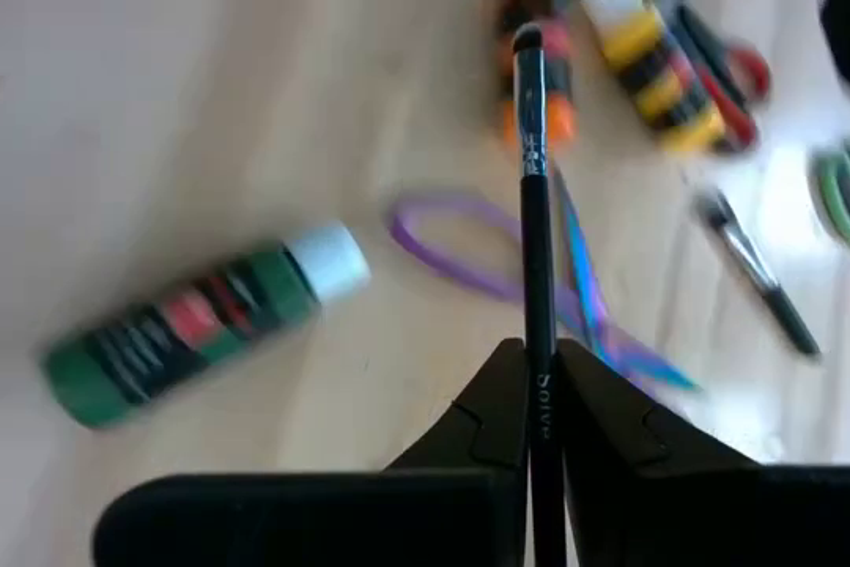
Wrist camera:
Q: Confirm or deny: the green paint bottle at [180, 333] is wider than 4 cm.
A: no
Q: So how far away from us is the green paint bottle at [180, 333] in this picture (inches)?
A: 6.3
